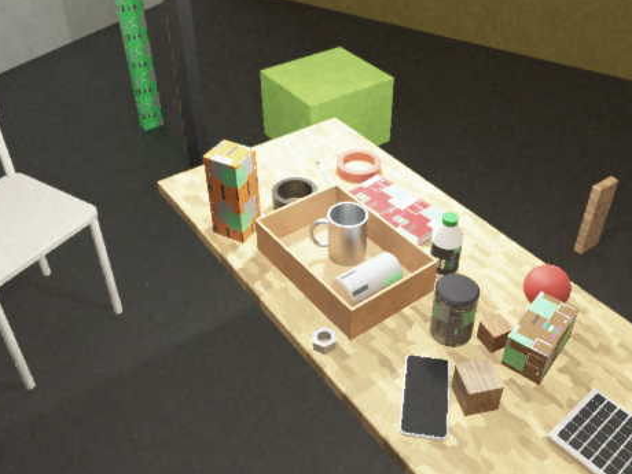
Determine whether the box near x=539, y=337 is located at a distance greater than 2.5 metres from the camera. no
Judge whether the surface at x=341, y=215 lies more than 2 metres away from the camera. no
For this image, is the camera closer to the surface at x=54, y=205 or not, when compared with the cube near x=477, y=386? no
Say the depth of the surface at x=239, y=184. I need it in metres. 1.24 metres
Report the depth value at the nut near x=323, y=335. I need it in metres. 1.13 metres
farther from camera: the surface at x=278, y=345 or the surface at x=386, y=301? the surface at x=278, y=345
